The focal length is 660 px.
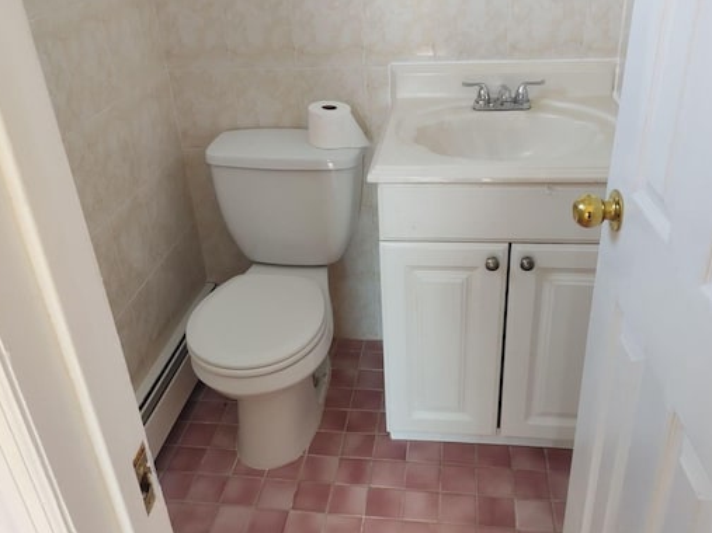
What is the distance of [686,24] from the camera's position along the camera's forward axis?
2.26 feet

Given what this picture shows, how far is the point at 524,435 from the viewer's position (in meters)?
1.73

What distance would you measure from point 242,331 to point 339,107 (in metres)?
0.64

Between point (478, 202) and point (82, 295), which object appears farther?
point (478, 202)

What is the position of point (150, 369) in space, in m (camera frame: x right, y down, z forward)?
(-0.55, 0.27, 1.78)

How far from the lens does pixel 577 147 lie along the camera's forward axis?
1.50 meters

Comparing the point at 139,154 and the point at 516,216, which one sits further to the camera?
the point at 139,154

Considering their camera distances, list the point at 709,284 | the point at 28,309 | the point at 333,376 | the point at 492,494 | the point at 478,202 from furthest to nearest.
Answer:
1. the point at 333,376
2. the point at 492,494
3. the point at 478,202
4. the point at 709,284
5. the point at 28,309

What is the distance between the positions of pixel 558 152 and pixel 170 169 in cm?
108

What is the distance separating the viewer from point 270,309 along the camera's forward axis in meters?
1.68

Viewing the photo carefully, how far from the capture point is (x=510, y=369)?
5.28 feet

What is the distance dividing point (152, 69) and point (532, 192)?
1074 mm

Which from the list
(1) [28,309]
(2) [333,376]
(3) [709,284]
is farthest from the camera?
(2) [333,376]

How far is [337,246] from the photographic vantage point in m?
1.85

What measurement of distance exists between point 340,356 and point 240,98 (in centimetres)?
88

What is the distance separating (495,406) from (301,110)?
968mm

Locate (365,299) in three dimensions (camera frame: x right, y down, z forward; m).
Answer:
(0.03, 0.11, 2.14)

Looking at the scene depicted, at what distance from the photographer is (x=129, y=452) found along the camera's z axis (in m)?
0.59

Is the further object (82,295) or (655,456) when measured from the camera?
(655,456)

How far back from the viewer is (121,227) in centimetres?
164

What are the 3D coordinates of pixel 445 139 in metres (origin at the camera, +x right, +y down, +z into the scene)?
(0.23, -0.32, 1.64)

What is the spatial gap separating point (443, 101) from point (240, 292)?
740mm

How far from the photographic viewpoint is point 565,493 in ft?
5.40
